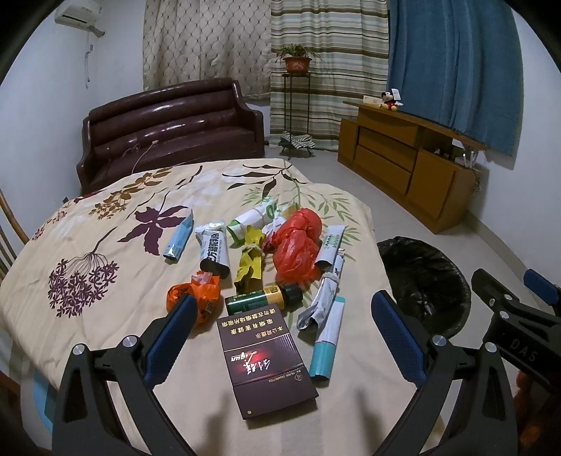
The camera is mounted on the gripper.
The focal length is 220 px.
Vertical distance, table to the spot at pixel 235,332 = 0.02 metres.
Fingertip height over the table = 0.07 metres.
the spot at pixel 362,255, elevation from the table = 0.00 metres.
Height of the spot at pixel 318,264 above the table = 0.02 metres.
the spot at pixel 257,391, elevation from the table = 0.02 metres.
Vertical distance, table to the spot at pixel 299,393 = 0.02 metres.
